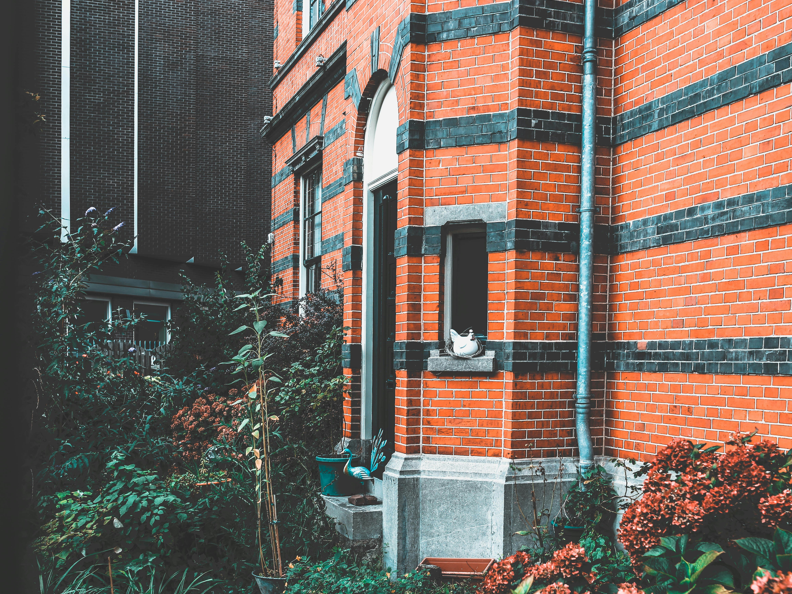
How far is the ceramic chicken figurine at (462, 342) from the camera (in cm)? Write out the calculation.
Edges: (452, 342), (480, 342)
Physical span: about 25.4 cm
Span in pixels = 480 - 452 = 28 px
Focal length: about 630 px
Distance = focal length * physical span / span in pixels = 630 * 25.4 / 28 = 571.5 cm
